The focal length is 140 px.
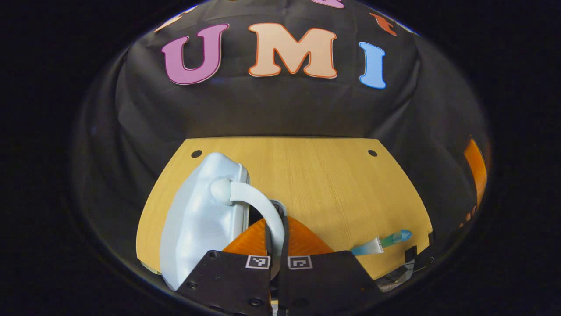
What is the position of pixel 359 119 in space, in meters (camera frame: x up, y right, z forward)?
(0.231, 0.389, 0.584)

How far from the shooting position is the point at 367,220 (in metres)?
0.334

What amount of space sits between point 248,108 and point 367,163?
0.574m

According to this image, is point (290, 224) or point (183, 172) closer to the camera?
point (290, 224)

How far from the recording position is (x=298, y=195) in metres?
0.415

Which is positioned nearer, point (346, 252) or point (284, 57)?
point (346, 252)

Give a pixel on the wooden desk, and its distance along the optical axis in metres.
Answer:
(324,189), 0.432 metres

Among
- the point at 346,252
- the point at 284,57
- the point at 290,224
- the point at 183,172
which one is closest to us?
the point at 346,252

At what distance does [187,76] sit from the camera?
370 millimetres

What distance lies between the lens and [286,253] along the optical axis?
0.072 metres

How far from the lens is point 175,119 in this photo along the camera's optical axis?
0.525m

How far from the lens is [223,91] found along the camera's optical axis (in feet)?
1.514

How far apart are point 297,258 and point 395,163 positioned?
73.3 cm

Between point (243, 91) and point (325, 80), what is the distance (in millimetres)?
331

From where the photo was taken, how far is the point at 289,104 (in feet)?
1.751

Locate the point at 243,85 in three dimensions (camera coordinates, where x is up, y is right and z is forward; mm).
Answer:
(326, -141, 453)

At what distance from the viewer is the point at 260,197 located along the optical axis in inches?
4.94

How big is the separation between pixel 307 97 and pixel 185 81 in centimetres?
52.2
